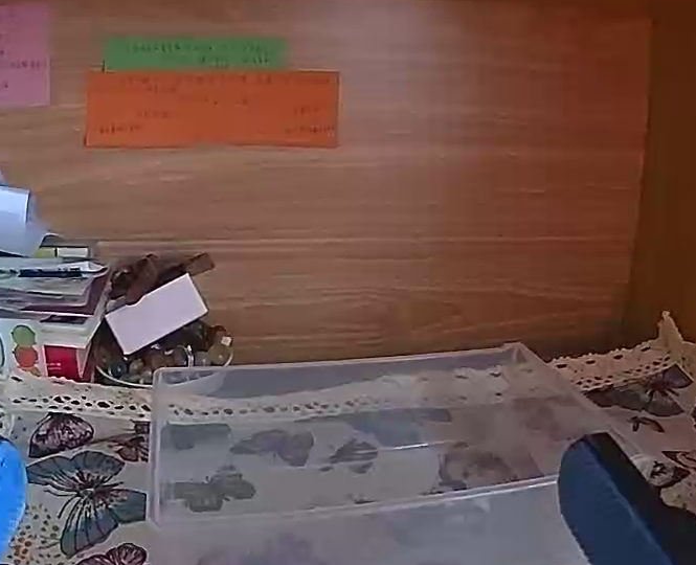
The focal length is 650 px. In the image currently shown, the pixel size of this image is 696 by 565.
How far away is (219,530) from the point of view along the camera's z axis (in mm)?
255

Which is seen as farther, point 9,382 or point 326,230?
point 326,230

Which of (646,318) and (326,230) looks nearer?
(326,230)

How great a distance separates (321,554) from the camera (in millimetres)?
273

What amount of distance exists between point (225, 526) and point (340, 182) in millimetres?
339

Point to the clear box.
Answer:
[357, 439]

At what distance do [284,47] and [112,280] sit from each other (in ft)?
0.757

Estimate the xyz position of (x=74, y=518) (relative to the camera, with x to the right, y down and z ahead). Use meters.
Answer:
(-0.158, 0.141, 0.336)

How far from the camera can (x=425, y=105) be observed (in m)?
0.529

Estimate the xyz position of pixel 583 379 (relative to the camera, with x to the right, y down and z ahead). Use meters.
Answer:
(0.209, 0.086, 0.537)

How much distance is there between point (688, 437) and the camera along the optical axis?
1.479ft

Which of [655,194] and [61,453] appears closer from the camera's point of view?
[61,453]

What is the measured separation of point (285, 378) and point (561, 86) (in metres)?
0.363

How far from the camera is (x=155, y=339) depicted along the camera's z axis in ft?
1.499

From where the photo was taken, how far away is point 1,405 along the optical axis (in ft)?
1.306

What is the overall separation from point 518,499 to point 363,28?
0.379m

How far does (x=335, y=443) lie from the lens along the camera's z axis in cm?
45.1

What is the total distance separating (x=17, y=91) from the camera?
0.449 m
